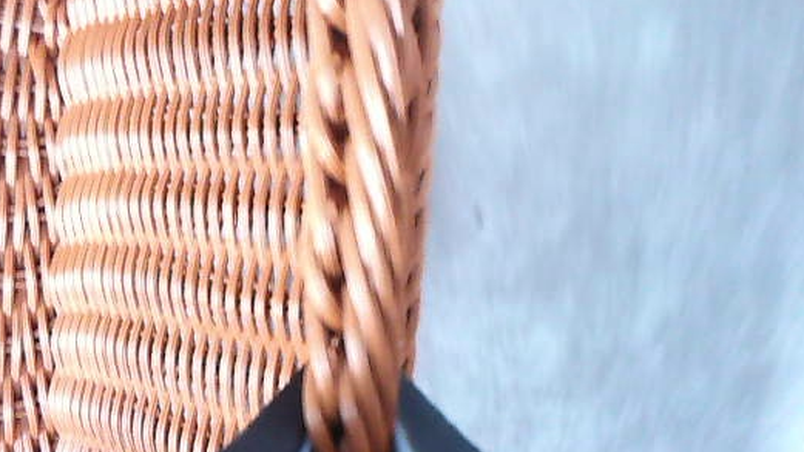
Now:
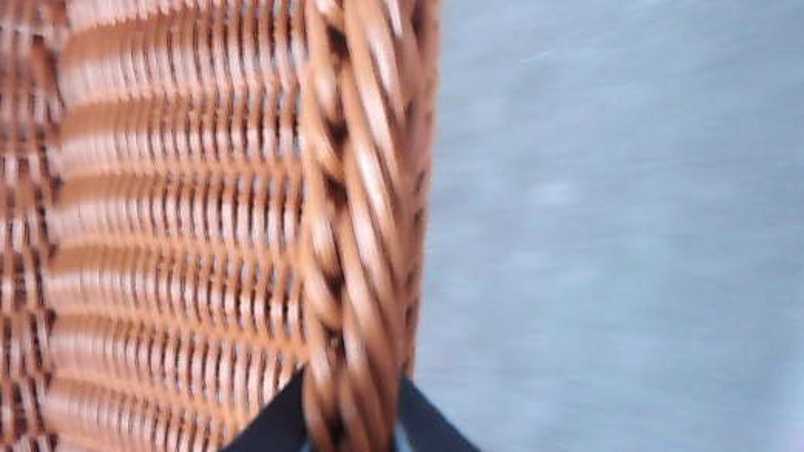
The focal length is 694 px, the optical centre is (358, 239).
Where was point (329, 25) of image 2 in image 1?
moved
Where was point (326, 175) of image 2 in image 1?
moved
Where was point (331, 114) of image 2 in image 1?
moved
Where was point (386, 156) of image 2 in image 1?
moved
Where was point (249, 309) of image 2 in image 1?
moved
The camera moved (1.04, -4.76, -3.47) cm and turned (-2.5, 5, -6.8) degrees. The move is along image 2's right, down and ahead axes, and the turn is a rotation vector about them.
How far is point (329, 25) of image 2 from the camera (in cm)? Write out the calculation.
Match in image 1: it moved, so can't triangulate
Depth by eye ≈ 9.7 cm
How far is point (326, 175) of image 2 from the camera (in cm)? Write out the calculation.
Match in image 1: it moved, so can't triangulate
Depth by eye ≈ 9.7 cm
